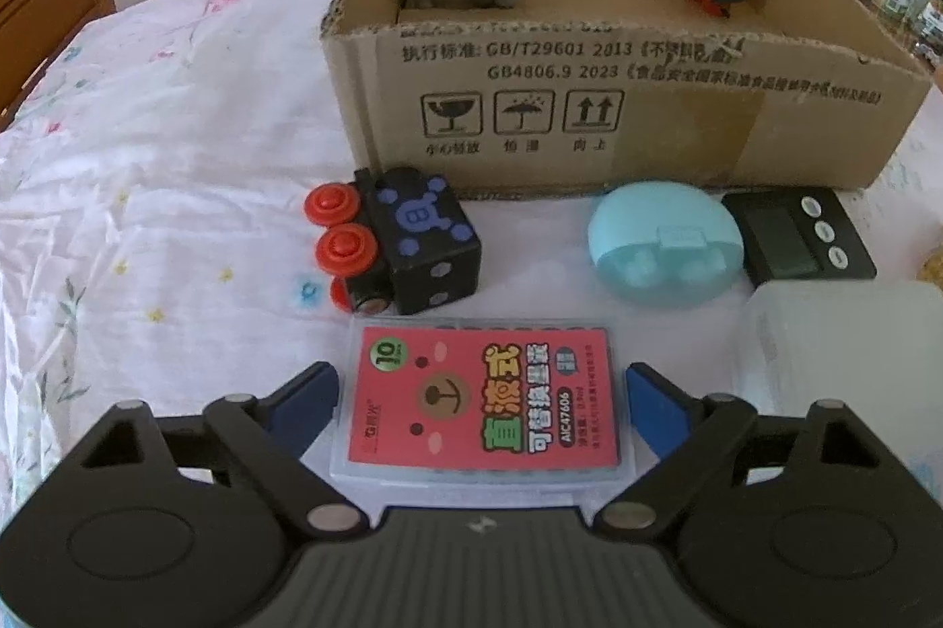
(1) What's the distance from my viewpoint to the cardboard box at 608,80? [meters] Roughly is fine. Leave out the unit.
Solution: 0.15
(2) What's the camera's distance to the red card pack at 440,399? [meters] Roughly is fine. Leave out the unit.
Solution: 0.15
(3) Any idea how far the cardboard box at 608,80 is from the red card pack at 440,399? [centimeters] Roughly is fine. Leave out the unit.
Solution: 11
